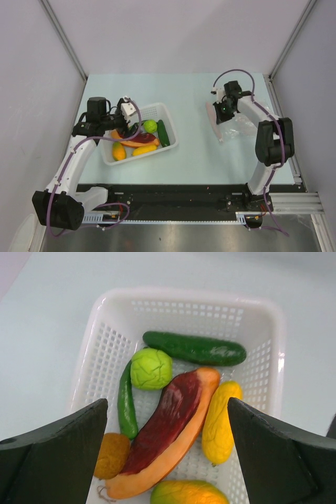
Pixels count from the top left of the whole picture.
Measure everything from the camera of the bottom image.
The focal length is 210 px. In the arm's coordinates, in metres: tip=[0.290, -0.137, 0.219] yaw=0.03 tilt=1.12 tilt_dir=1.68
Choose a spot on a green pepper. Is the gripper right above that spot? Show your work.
Green pepper: at (126, 402)
Where the gripper would land: (187, 413)
Offset right in the image ~ -0.097 m
Offset up in the image ~ 0.019 m
Image right, in the arm's axes = (cos(yaw), sin(yaw)) = (cos(0.03), sin(0.03)) = (1.000, 0.030)
Image up, in the arm's axes = (-sin(yaw), cos(yaw)) = (-0.030, 1.000)
Move = offset right * image right + offset up * image up = -0.097 * (1.000, 0.030) + 0.019 * (-0.030, 1.000) = (-0.098, 0.016) m
New position = tip + move = (0.290, -0.137) + (-0.098, 0.016) = (0.192, -0.121) m
Length of the move = sqrt((-0.098)**2 + 0.016**2) = 0.099 m
Lined up (within 0.02 m)? 0.099 >= 0.02, so no
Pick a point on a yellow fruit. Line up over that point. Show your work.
Yellow fruit: at (220, 420)
Where the gripper would land: (187, 413)
Offset right in the image ~ 0.048 m
Offset up in the image ~ -0.012 m
Image right, in the arm's axes = (cos(yaw), sin(yaw)) = (cos(0.03), sin(0.03)) = (1.000, 0.030)
Image up, in the arm's axes = (-sin(yaw), cos(yaw)) = (-0.030, 1.000)
Move = offset right * image right + offset up * image up = 0.048 * (1.000, 0.030) + (-0.012) * (-0.030, 1.000) = (0.048, -0.011) m
New position = tip + move = (0.290, -0.137) + (0.048, -0.011) = (0.338, -0.148) m
Length of the move = sqrt(0.048**2 + (-0.011)**2) = 0.049 m
Lined up before the move (within 0.02 m)? 0.049 >= 0.02, so no
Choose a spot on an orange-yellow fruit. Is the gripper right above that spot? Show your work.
Orange-yellow fruit: at (189, 493)
Where the gripper would land: (187, 413)
Offset right in the image ~ 0.003 m
Offset up in the image ~ -0.105 m
Image right, in the arm's axes = (cos(yaw), sin(yaw)) = (cos(0.03), sin(0.03)) = (1.000, 0.030)
Image up, in the arm's axes = (-sin(yaw), cos(yaw)) = (-0.030, 1.000)
Move = offset right * image right + offset up * image up = 0.003 * (1.000, 0.030) + (-0.105) * (-0.030, 1.000) = (0.006, -0.105) m
New position = tip + move = (0.290, -0.137) + (0.006, -0.105) = (0.296, -0.242) m
Length of the move = sqrt(0.006**2 + (-0.105)**2) = 0.105 m
Lined up (within 0.02 m)? 0.105 >= 0.02, so no
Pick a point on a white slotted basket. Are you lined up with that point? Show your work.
White slotted basket: at (121, 295)
Where the gripper would land: (187, 413)
Offset right in the image ~ -0.082 m
Offset up in the image ~ 0.165 m
Image right, in the arm's axes = (cos(yaw), sin(yaw)) = (cos(0.03), sin(0.03)) = (1.000, 0.030)
Image up, in the arm's axes = (-sin(yaw), cos(yaw)) = (-0.030, 1.000)
Move = offset right * image right + offset up * image up = -0.082 * (1.000, 0.030) + 0.165 * (-0.030, 1.000) = (-0.087, 0.163) m
New position = tip + move = (0.290, -0.137) + (-0.087, 0.163) = (0.203, 0.026) m
Length of the move = sqrt((-0.087)**2 + 0.163**2) = 0.185 m
Lined up (within 0.02 m)? 0.185 >= 0.02, so no
